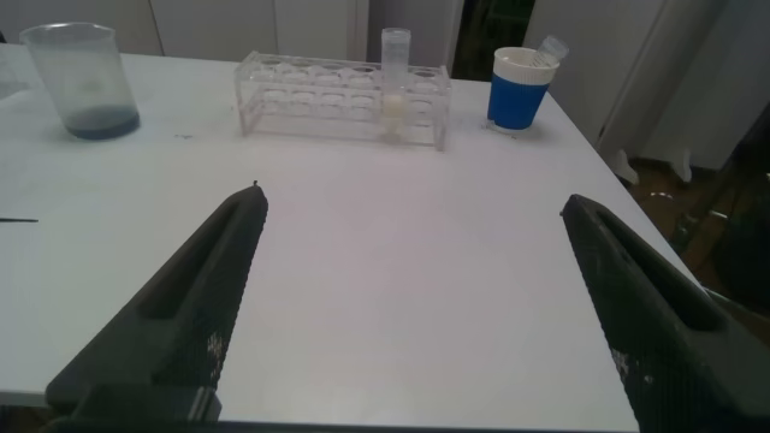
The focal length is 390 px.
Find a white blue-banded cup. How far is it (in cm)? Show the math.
Pixel: (520, 78)
Opposite edges: (494, 128), (531, 50)
Size in pixels = sqrt((531 - 494)^2 + (128 - 50)^2) = 86 px
True size ≈ 10.5 cm
Distance from the camera = focal length * true size / size in pixels = 390 * 10.5 / 86 = 47.6 cm
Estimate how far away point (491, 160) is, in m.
0.451
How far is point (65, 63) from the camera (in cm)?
37.2
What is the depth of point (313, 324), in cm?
26.3
